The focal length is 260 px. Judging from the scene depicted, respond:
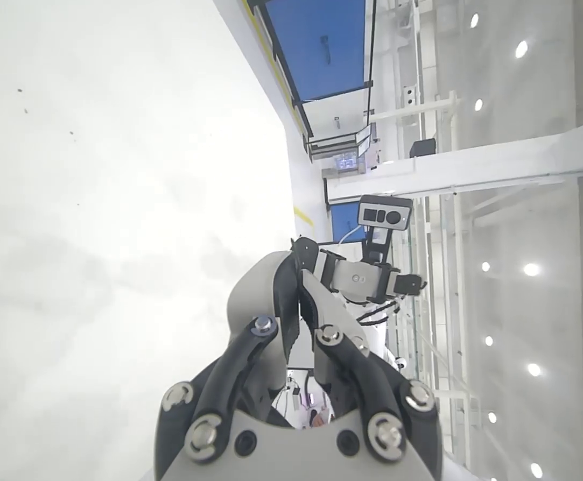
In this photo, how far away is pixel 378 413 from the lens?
59mm

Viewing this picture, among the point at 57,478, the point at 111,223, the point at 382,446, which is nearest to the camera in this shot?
the point at 382,446

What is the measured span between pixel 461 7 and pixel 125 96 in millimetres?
6966

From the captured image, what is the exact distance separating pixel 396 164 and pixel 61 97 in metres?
4.213

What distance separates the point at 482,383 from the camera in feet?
13.762

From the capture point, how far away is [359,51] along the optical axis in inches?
98.80

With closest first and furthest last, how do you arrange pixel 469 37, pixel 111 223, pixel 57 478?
pixel 57 478
pixel 111 223
pixel 469 37

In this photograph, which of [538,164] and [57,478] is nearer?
[57,478]

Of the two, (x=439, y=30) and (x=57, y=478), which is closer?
(x=57, y=478)

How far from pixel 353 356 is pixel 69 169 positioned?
0.739 ft

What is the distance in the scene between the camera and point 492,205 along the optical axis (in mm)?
4476

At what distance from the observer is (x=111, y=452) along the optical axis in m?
0.166

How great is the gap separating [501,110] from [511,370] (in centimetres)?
421.9

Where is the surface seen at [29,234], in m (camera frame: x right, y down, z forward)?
(-0.161, -0.003, 0.152)

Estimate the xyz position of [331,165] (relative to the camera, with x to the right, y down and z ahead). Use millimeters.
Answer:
(715, -1296, 4449)

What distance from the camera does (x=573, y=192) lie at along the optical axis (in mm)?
3026

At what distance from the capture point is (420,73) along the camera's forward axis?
4899 millimetres

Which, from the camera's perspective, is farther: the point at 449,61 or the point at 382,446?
the point at 449,61

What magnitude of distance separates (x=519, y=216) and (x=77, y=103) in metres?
5.340

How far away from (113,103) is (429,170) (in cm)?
417.0

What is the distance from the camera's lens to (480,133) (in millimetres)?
4349

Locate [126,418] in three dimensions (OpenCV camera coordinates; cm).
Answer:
(-13.5, 14.4, 18.3)

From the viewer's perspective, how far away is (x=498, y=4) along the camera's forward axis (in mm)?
3920
